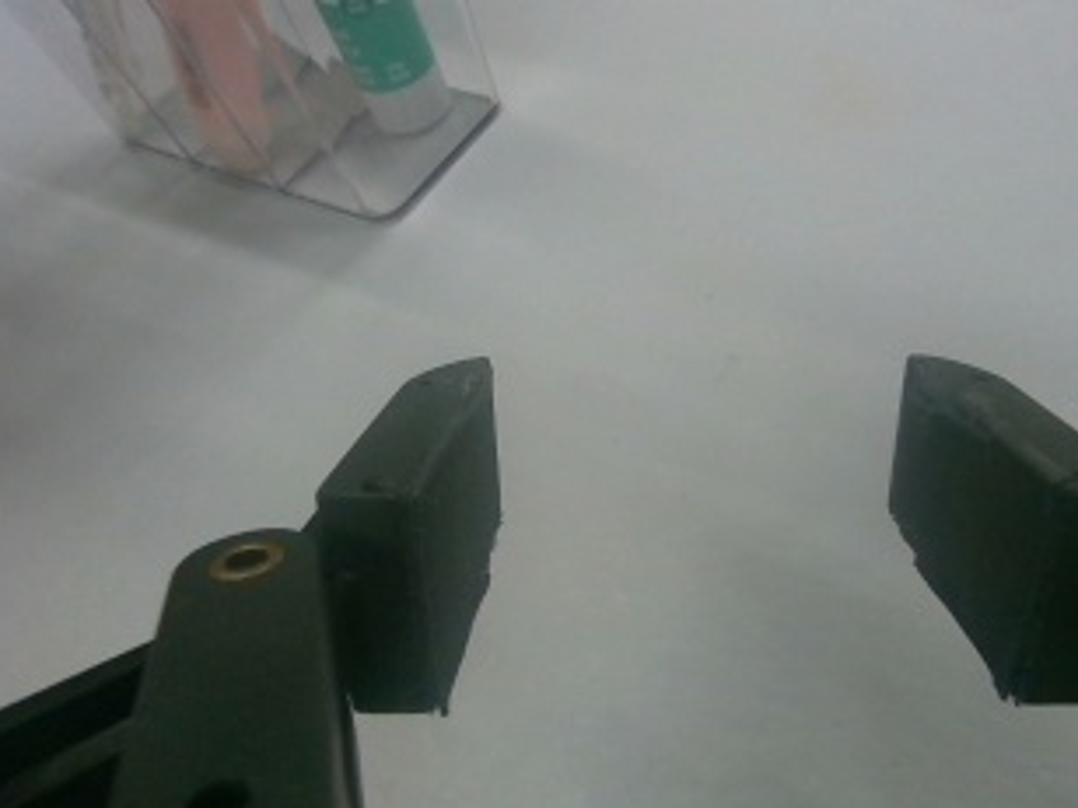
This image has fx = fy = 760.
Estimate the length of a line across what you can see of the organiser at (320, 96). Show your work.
True size ≈ 12.8 cm
Edge pixels: (99, 110), (495, 110)
Apparent size = 495 − 99 = 396 px
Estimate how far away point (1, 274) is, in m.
0.23
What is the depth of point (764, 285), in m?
0.18
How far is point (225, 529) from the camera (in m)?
0.16
